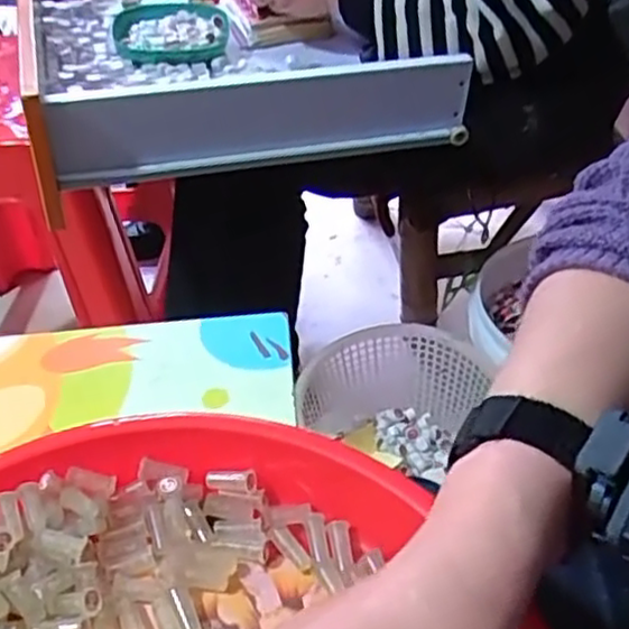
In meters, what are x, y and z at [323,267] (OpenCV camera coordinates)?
(0.014, -0.079, 1.286)

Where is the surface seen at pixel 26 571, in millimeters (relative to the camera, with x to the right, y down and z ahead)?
(-132, 117, 342)

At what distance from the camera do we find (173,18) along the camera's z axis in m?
0.86

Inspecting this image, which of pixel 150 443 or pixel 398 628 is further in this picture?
pixel 150 443

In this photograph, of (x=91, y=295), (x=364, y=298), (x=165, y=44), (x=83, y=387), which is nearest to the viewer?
(x=83, y=387)

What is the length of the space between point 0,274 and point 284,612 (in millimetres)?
1160

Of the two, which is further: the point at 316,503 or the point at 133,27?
the point at 133,27

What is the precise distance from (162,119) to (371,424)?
487 millimetres

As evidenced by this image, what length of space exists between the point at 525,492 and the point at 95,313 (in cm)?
85.3

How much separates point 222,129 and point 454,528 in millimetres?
494

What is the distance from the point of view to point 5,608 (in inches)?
12.84

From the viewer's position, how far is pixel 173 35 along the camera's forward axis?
0.83m

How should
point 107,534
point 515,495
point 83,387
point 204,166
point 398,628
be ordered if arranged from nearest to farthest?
point 398,628, point 515,495, point 107,534, point 83,387, point 204,166

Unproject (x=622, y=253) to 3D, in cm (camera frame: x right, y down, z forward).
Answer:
(12.5, -2.5, 31.7)

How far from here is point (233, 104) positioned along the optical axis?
0.66m

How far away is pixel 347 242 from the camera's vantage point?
1.33 metres

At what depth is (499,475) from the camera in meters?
0.27

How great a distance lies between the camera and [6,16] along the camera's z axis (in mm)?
2098

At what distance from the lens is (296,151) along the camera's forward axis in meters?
0.71

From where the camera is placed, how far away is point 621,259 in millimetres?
317

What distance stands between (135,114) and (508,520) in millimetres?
501

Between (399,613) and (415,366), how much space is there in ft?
2.35

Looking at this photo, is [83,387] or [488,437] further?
[83,387]
